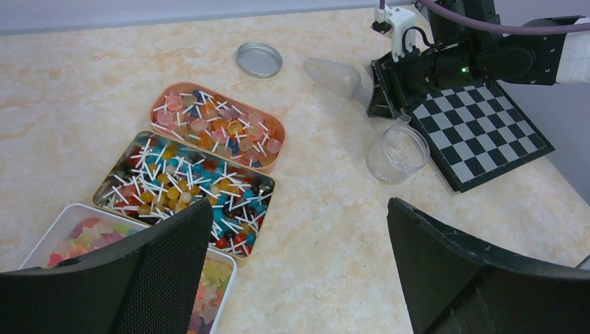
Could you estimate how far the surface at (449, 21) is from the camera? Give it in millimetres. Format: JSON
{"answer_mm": 371}

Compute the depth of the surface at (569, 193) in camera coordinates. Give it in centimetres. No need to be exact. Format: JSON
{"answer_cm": 62}

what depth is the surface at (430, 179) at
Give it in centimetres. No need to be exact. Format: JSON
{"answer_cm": 54}

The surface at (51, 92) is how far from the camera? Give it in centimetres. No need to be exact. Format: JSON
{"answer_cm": 43}

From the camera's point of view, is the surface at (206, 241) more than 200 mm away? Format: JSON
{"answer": false}

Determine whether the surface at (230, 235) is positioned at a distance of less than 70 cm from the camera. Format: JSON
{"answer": true}

